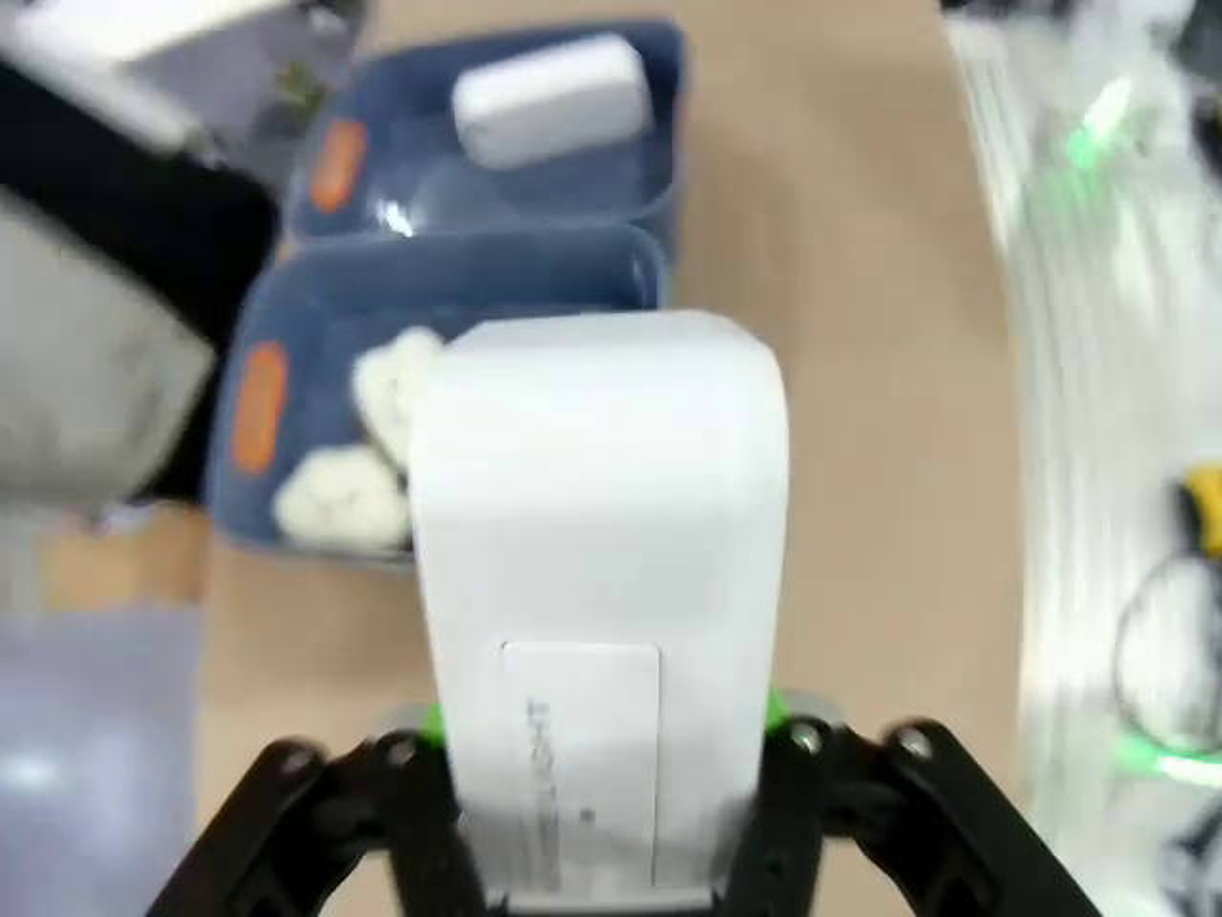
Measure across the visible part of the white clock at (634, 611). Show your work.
Actual span ≈ 4.5 cm
Endpoints: (427, 616), (776, 608)
Apparent span = √((776 - 427)² + (616 - 608)²) = 349 px
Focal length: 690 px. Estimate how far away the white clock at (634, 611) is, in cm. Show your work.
Depth = focal length × actual span / apparent span = 690 × 4.5 / 349 = 8.9 cm
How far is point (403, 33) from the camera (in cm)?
59.9
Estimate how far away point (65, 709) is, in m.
1.422
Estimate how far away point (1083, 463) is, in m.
0.538
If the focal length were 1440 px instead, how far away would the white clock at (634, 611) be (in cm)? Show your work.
Depth = focal length × actual span / apparent span = 1440 × 4.5 / 349 = 18.6 cm
